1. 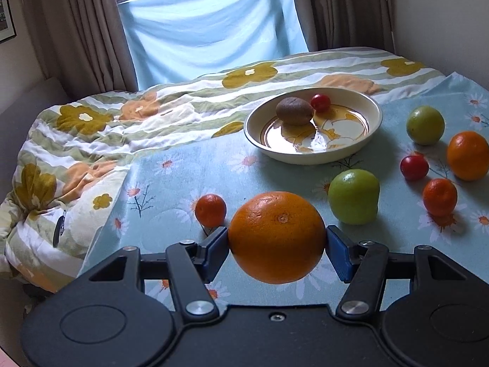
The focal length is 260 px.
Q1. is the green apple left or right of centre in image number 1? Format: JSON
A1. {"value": "right"}

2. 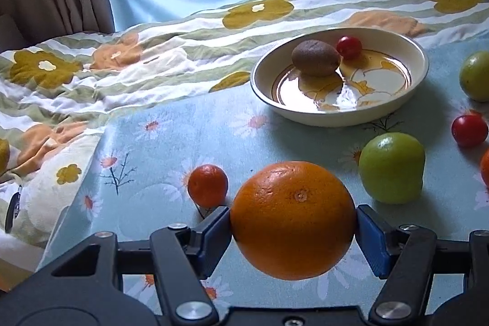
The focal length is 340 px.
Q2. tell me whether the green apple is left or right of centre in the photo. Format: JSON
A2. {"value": "right"}

